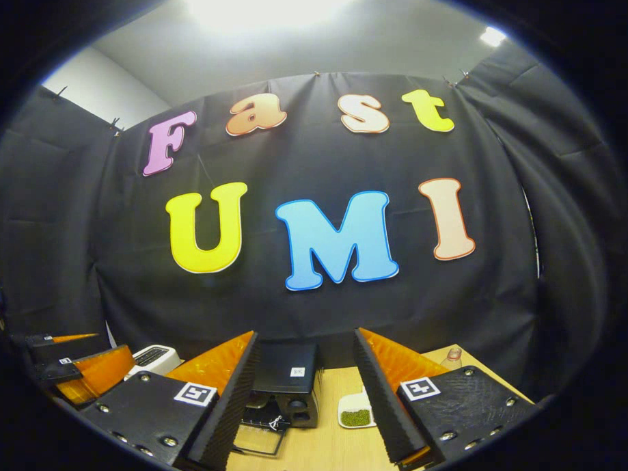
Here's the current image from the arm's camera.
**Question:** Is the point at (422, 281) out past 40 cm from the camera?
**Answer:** yes

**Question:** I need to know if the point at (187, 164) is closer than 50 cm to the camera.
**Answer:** no

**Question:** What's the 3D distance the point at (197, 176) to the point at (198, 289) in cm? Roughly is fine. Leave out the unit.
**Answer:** 45

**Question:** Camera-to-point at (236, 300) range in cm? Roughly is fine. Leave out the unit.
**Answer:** 63

